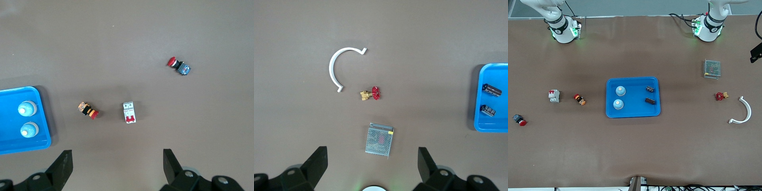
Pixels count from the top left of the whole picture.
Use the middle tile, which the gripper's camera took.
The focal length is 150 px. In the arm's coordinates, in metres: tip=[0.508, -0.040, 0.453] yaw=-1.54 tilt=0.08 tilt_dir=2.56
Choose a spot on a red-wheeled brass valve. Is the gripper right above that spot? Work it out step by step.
Red-wheeled brass valve: pixel (371, 94)
Where the gripper would land: (385, 94)
Gap right in the picture ≈ -0.054 m
Gap up in the picture ≈ 0.005 m
Picture right, in the arm's axes = (cos(yaw), sin(yaw)) = (cos(-1.54), sin(-1.54)) = (0.031, -1.000)
Picture up, in the arm's axes = (-sin(yaw), cos(yaw)) = (1.000, 0.031)
Move = gap right × picture right + gap up × picture up = -0.054 × (0.031, -1.000) + 0.005 × (1.000, 0.031) = (0.003, 0.054) m
Goal = tip + move = (0.508, -0.040) + (0.003, 0.054) = (0.511, 0.014) m
Length of the move = √(0.003² + 0.054²) = 0.054 m
Lined up (within 0.02 m)? 0.054 ≥ 0.02, so no
